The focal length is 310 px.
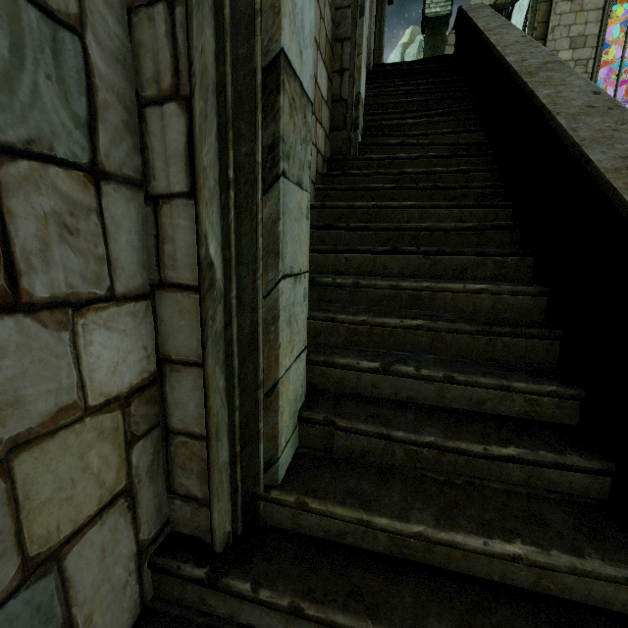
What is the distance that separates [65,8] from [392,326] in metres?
2.01

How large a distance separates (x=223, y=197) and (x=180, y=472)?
1.21 metres

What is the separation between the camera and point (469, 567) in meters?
1.32

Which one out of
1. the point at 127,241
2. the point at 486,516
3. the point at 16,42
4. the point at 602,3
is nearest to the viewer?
the point at 16,42

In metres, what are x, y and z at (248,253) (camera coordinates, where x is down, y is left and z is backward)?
(-0.25, 0.27, -1.29)

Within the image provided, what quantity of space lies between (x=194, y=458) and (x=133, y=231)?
0.98 meters

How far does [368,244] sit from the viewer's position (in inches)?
117

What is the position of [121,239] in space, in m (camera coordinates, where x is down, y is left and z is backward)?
(-0.26, 0.69, -1.12)

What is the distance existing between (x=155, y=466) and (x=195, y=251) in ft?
3.15

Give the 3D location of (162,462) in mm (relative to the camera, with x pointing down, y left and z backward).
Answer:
(675, 688, -1426)

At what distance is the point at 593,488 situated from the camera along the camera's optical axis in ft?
4.79

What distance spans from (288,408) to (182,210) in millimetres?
1031

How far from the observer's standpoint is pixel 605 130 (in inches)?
77.2

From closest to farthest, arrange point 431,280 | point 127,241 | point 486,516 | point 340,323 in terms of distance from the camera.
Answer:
point 127,241 → point 486,516 → point 340,323 → point 431,280

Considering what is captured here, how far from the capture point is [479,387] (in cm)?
179

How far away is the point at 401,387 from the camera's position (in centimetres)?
192

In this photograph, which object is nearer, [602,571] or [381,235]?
[602,571]

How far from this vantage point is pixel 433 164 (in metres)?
3.80

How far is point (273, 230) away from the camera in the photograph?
1.28 meters

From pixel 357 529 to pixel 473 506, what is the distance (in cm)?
53

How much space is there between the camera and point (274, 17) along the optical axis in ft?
3.71

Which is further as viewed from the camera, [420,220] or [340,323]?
[420,220]
